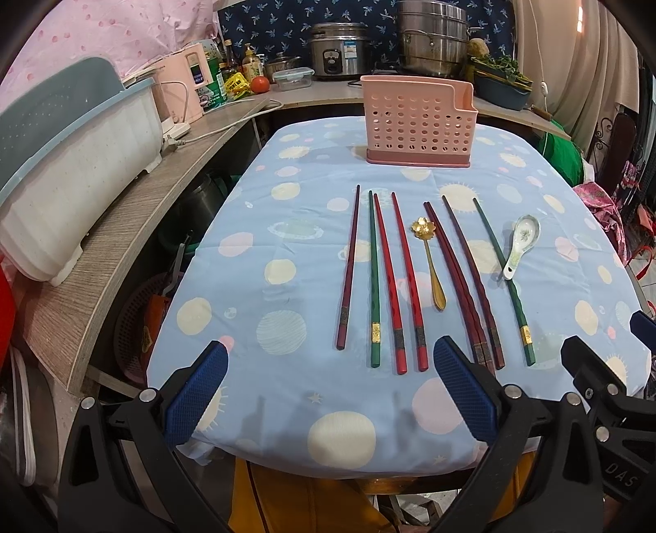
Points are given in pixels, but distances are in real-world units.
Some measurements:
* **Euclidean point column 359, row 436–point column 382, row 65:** 1399 millimetres
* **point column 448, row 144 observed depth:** 345 millimetres
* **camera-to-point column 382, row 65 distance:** 944 millimetres
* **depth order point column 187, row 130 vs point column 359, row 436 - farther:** point column 187, row 130
